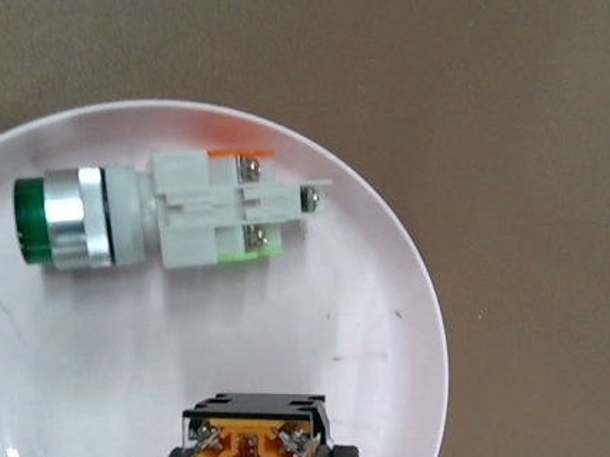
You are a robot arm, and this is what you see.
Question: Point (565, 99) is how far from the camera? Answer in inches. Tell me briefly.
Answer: Roughly 9.0 inches from the viewpoint.

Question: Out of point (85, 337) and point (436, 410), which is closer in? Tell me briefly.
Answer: Looks like point (85, 337).

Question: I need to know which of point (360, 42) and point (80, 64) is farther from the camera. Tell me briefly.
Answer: Probably point (360, 42).

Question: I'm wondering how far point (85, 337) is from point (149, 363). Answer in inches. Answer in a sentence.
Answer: It comes to 0.8 inches.

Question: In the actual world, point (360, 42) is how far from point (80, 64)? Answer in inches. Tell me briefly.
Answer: approx 3.7 inches

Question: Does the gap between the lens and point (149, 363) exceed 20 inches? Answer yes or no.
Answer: No

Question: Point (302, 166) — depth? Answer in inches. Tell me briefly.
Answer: 7.0 inches.

